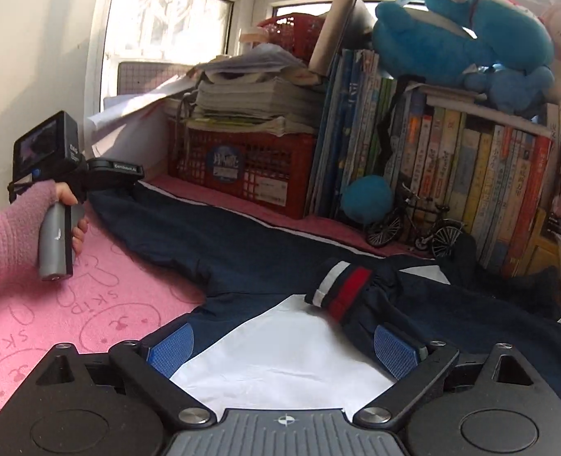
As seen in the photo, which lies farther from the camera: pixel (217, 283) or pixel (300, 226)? Pixel (300, 226)
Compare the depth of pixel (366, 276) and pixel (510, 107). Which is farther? Pixel (510, 107)
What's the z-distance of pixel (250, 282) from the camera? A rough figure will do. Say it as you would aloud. Two hundred seventy-six millimetres
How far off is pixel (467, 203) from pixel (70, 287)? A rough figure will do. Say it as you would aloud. Five hundred thirty-six millimetres
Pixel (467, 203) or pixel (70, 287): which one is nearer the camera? Pixel (70, 287)
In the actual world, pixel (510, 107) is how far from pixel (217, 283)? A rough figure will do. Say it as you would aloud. Four hundred fifty-seven millimetres
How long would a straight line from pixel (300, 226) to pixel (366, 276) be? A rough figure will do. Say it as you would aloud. Two hundred twenty-nine millimetres
